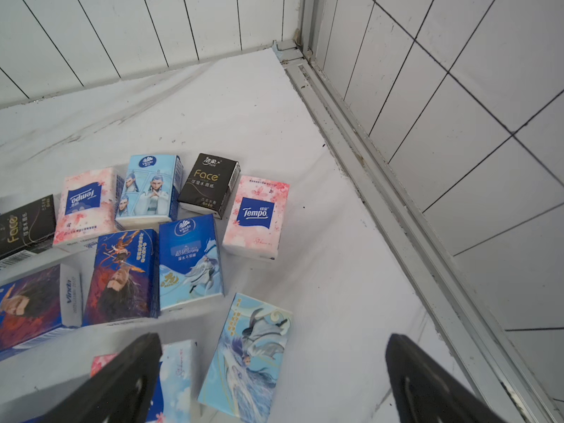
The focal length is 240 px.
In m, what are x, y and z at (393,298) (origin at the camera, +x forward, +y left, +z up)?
(0.230, -0.105, -0.077)

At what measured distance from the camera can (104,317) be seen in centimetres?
18.3

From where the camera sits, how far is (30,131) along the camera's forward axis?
29.8cm

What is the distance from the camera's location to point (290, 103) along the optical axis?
0.345 meters

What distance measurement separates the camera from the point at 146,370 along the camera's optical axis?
0.275 ft

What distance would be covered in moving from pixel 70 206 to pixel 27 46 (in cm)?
26.2

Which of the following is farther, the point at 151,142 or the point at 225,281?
the point at 151,142

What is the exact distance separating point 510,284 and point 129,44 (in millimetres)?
555

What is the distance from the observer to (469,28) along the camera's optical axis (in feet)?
0.708

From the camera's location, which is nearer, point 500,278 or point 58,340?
point 58,340

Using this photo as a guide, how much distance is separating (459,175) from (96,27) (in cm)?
49.5

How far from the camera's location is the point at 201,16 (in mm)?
351

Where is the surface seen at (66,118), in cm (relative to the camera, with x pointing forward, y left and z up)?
(31.1, 29.2, 11.8)

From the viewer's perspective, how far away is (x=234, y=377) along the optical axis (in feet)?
0.561

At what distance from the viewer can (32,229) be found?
0.714 ft

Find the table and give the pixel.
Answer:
(328,220)
